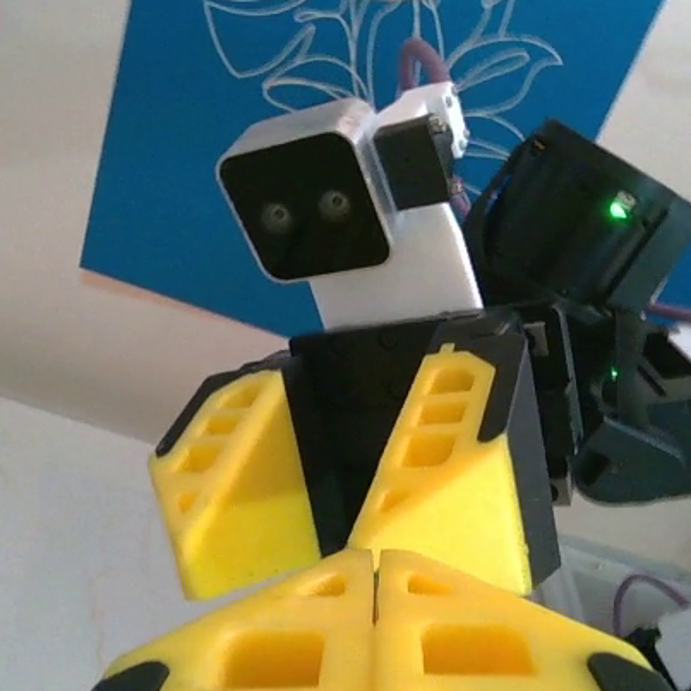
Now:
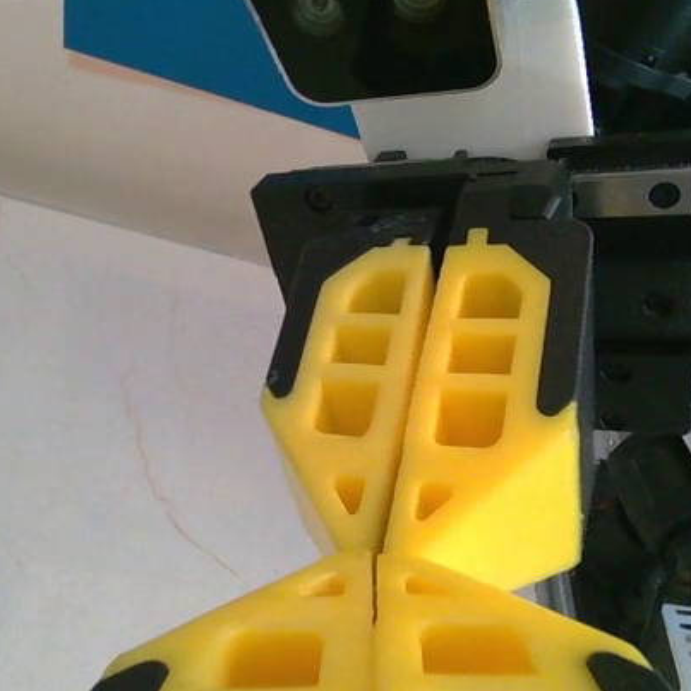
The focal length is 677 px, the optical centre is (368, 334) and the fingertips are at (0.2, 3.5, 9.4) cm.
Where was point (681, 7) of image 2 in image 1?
[587, 259]
